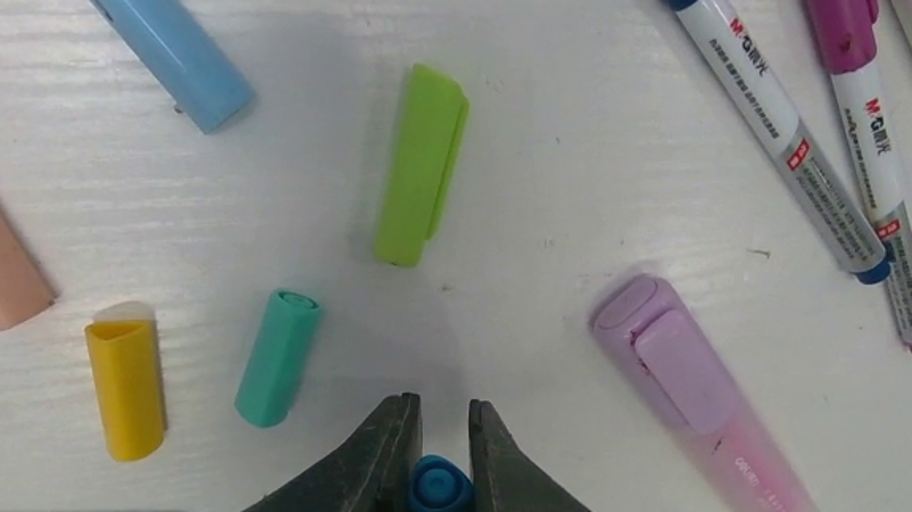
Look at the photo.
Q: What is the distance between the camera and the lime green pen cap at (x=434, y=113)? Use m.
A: It's roughly 0.128 m from the lens.
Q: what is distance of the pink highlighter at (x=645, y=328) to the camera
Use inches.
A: It's about 6.1 in away.
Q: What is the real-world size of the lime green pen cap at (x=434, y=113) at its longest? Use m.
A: Looks like 0.041 m.
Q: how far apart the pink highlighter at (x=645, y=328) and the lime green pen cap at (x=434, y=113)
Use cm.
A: Around 7.2 cm.
